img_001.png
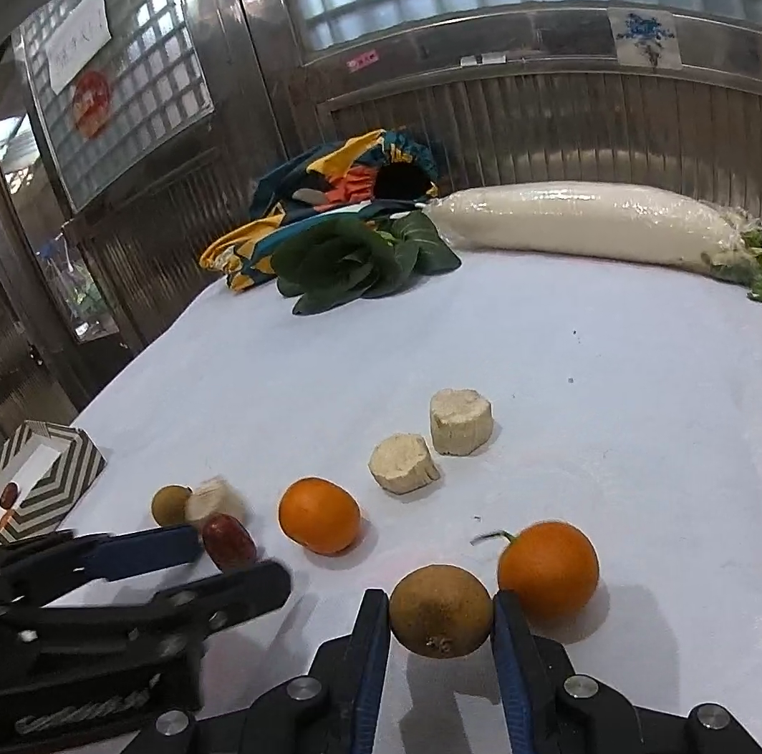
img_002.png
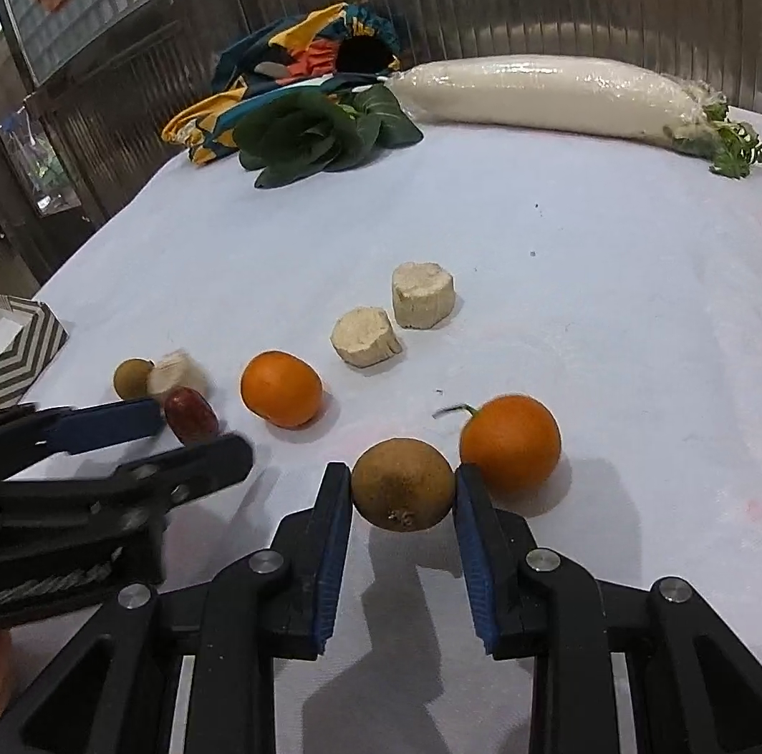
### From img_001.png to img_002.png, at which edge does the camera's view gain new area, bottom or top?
bottom

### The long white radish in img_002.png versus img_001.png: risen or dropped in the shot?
risen

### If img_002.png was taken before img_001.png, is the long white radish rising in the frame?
no

